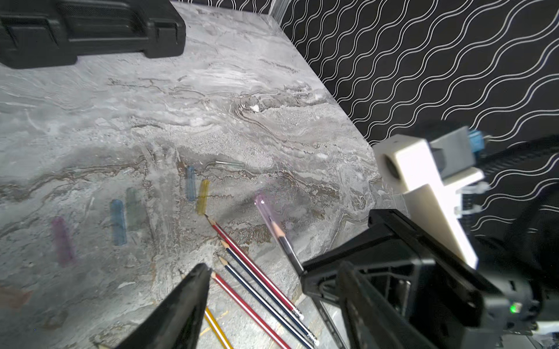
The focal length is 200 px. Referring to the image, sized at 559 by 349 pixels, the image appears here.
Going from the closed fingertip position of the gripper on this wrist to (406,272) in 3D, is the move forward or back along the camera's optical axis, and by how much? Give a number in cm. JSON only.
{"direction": "forward", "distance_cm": 3.5}

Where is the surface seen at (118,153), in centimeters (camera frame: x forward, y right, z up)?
(25.2, -20.2, 1.4)

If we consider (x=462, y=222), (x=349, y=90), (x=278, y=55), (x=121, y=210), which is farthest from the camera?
(x=349, y=90)

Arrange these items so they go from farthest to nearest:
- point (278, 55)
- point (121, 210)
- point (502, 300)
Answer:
point (278, 55)
point (121, 210)
point (502, 300)

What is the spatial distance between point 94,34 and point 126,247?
272 millimetres

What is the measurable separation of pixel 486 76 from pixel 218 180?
21.51 inches

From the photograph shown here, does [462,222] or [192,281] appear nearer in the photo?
[192,281]

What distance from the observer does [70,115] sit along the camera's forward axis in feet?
0.810

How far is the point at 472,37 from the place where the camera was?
15.16 inches

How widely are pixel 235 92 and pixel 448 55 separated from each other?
45.9 cm

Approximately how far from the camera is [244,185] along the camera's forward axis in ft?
1.030

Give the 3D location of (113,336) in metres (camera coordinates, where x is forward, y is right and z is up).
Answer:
(0.181, -0.149, -0.149)

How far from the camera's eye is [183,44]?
35.5 cm

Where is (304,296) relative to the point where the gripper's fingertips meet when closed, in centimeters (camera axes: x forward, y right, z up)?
(18.2, 4.2, -12.4)

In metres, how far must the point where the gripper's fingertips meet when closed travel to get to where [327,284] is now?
0.069

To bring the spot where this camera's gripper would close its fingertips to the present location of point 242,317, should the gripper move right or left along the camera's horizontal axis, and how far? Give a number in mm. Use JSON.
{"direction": "left", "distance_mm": 39}

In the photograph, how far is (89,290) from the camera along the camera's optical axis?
18.7 cm

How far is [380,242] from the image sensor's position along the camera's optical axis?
0.145 meters

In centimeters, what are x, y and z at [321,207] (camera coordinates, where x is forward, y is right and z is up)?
(36.8, 8.8, -7.4)

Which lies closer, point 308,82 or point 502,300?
point 502,300

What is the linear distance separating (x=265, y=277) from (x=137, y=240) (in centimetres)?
16.1

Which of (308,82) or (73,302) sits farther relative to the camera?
(308,82)

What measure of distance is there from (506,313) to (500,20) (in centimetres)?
49.7

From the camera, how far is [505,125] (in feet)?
1.275

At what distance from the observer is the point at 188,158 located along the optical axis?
0.292 m

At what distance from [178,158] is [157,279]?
14.5 centimetres

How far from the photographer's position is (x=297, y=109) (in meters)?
0.475
